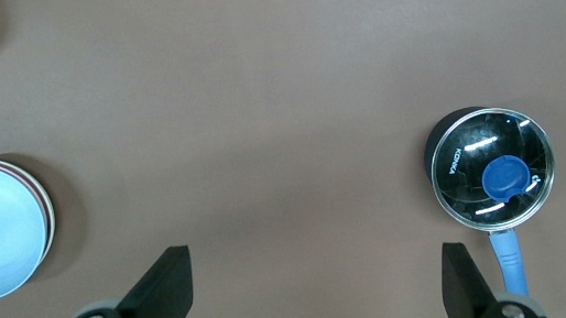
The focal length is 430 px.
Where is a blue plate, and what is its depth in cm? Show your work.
Pixel: (8, 232)
Endpoints: (18, 178), (18, 287)
Span in the image = 287 - 178 = 109 px
True span ≈ 15.8 cm
Depth = focal length · true span / span in the image = 430 · 15.8 / 109 = 62.3 cm
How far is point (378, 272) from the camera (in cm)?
68.4
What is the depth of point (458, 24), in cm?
65.3
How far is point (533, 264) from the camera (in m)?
0.68
